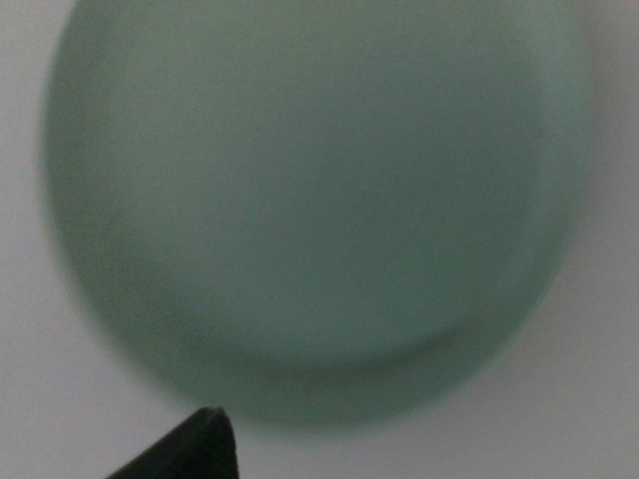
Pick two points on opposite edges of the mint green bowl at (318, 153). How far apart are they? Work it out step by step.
True span ≈ 19.4 cm
Edges: (53, 213), (573, 213)
Span in pixels = 573 - 53 = 520 px
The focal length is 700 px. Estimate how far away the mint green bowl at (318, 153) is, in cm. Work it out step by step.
Distance = focal length × true span / span in pixels = 700 × 19.4 / 520 = 26.1 cm
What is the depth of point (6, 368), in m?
0.27
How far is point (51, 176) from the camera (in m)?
0.27
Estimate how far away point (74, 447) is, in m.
0.27
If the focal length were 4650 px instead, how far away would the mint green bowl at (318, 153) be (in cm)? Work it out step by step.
Distance = focal length × true span / span in pixels = 4650 × 19.4 / 520 = 173.5 cm
